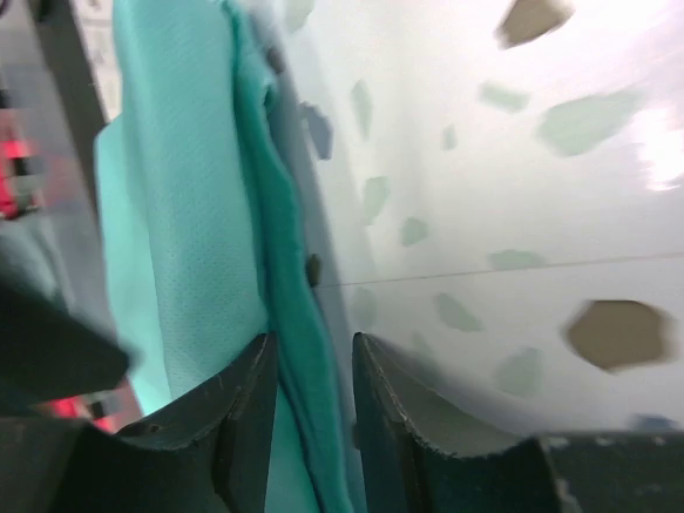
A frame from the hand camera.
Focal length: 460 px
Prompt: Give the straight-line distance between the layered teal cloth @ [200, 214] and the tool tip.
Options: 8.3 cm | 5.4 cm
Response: 5.4 cm

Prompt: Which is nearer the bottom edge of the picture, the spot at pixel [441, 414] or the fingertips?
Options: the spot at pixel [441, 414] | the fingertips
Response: the spot at pixel [441, 414]

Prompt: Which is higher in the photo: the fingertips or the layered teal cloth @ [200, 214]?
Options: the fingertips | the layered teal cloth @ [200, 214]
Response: the layered teal cloth @ [200, 214]

